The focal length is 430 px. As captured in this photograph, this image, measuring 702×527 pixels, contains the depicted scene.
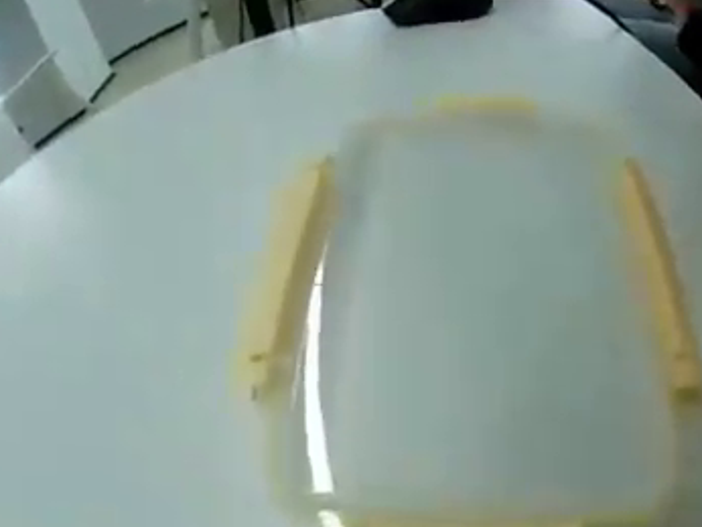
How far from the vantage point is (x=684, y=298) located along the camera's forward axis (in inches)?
5.13

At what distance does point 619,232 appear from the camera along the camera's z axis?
157 mm

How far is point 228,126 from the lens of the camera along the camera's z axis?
289 mm

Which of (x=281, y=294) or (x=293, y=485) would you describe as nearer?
(x=293, y=485)

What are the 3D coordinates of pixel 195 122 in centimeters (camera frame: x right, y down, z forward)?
(-12.7, -11.3, 31.3)

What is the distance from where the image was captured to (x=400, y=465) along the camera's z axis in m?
0.125

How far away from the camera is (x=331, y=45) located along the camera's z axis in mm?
340

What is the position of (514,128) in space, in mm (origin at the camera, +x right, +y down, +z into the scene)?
(83, -76, 213)

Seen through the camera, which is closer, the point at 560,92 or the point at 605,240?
the point at 605,240

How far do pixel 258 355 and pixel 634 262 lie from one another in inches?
6.16

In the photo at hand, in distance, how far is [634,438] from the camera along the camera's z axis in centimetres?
10.7

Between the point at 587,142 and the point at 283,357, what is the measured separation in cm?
18.2

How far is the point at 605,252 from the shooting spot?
6.01 inches

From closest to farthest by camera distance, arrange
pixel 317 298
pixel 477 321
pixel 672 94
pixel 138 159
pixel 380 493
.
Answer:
pixel 380 493 → pixel 477 321 → pixel 317 298 → pixel 672 94 → pixel 138 159

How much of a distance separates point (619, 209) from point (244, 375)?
6.90 inches

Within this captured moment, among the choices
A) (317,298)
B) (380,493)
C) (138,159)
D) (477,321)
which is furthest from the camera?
(138,159)

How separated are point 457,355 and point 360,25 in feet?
1.111

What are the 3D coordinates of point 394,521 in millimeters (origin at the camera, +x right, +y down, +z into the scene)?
(10, 78, 114)

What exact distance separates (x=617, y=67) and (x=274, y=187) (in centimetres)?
24.4

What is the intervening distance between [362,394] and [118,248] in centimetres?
19.1

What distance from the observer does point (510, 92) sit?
0.237 meters

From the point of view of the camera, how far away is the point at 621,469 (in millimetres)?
103

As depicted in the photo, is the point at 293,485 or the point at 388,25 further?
the point at 388,25
